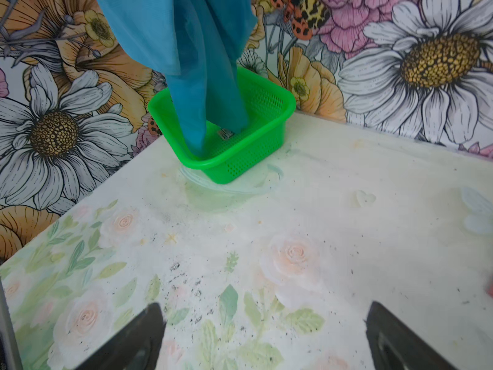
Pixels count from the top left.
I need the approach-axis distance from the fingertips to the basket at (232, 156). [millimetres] 325 millimetres
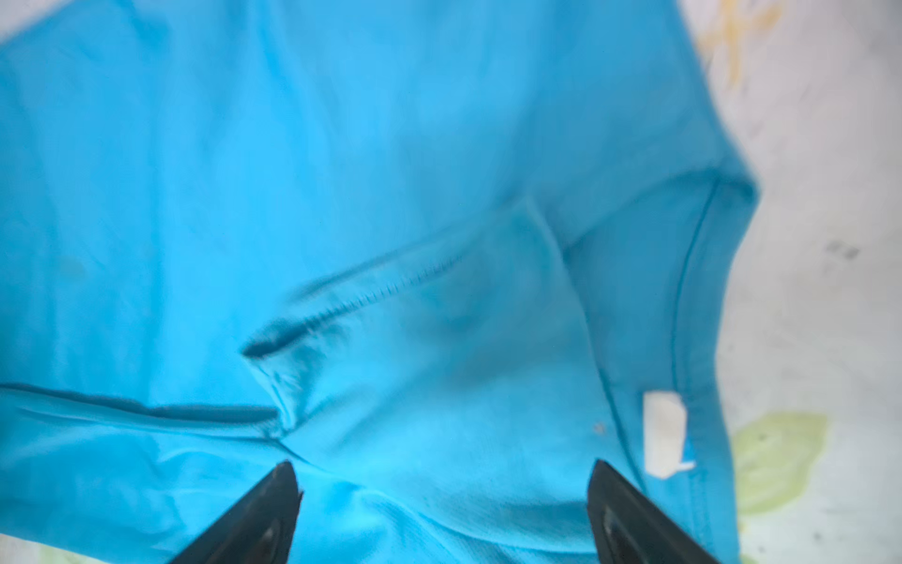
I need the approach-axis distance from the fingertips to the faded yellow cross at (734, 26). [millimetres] 64 millimetres
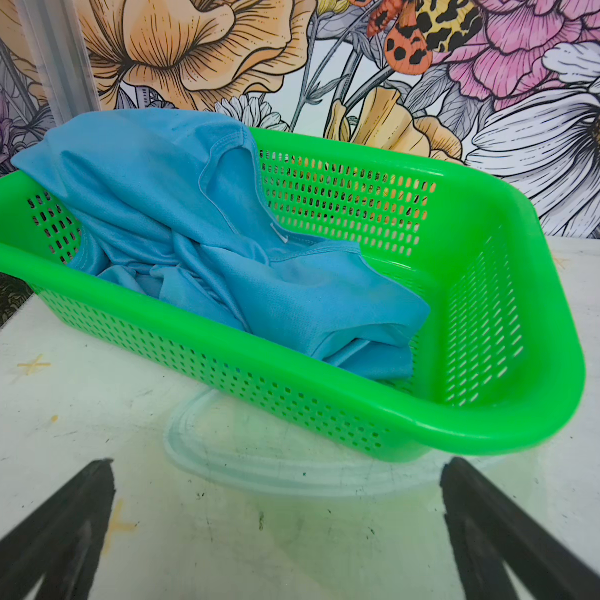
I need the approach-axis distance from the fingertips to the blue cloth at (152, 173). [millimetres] 216 millimetres
